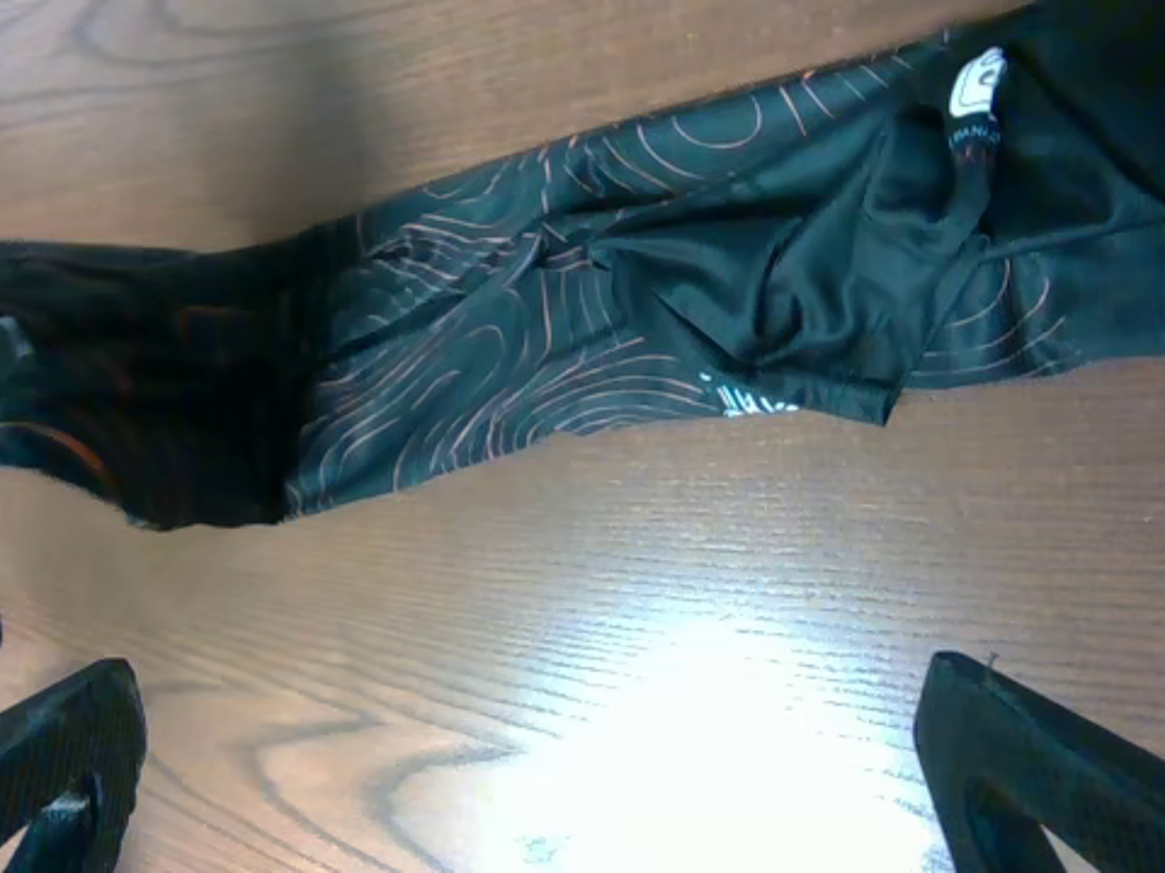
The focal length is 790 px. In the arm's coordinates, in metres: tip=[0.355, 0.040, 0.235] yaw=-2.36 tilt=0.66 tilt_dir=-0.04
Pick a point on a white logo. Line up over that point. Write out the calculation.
White logo: at (976, 83)
Where the gripper would land: (818, 546)
Gap right in the image ≈ 0.057 m
Gap up in the image ≈ 0.159 m
Image right, in the arm's axes = (cos(yaw), sin(yaw)) = (cos(-2.36), sin(-2.36)) = (-0.710, -0.704)
Image up, in the arm's axes = (-sin(yaw), cos(yaw)) = (0.704, -0.710)
Move = gap right · image right + gap up · image up = 0.057 · (-0.710, -0.704) + 0.159 · (0.704, -0.710) = (0.071, -0.153) m
Goal = tip + move = (0.355, 0.040) + (0.071, -0.153) = (0.426, -0.113) m
Distance to move = √(0.071² + (-0.153)²) = 0.169 m
Lined up already (within 0.02 m)? 0.169 ≥ 0.02, so no
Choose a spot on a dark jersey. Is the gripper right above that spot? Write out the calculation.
Dark jersey: at (998, 204)
Where the gripper would land: (818, 546)
Gap right in the image ≈ 0.062 m
Gap up in the image ≈ 0.118 m
Image right, in the arm's axes = (cos(yaw), sin(yaw)) = (cos(-2.36), sin(-2.36)) = (-0.710, -0.704)
Image up, in the arm's axes = (-sin(yaw), cos(yaw)) = (0.704, -0.710)
Move = gap right · image right + gap up · image up = 0.062 · (-0.710, -0.704) + 0.118 · (0.704, -0.710) = (0.039, -0.127) m
Goal = tip + move = (0.355, 0.040) + (0.039, -0.127) = (0.394, -0.087) m
Distance to move = √(0.039² + (-0.127)²) = 0.133 m
Lined up (within 0.02 m)? 0.133 ≥ 0.02, so no
